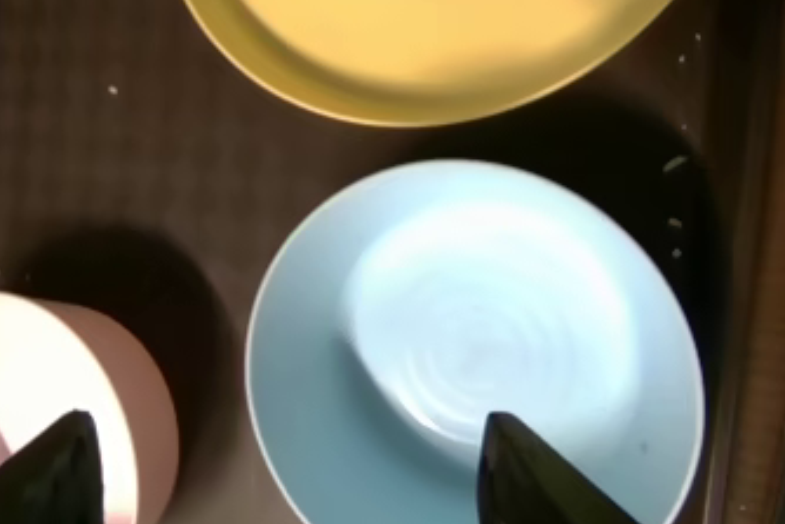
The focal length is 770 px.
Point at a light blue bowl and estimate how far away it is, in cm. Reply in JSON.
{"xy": [461, 299], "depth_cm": 24.2}
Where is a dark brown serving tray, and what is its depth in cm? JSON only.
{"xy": [132, 170], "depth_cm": 29.5}
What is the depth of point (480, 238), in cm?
23.6
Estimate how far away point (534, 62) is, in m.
0.232
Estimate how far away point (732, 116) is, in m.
0.214
